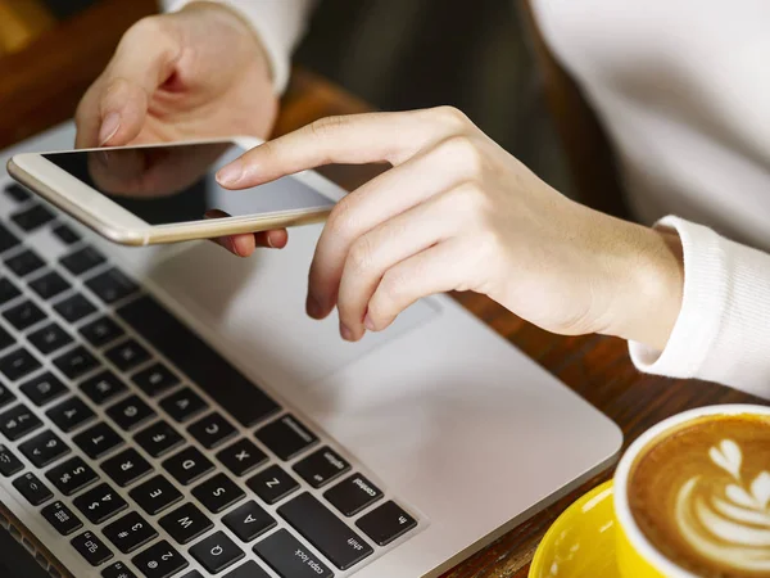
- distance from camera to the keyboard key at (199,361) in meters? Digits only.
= 0.636
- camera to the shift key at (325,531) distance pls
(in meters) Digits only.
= 0.563
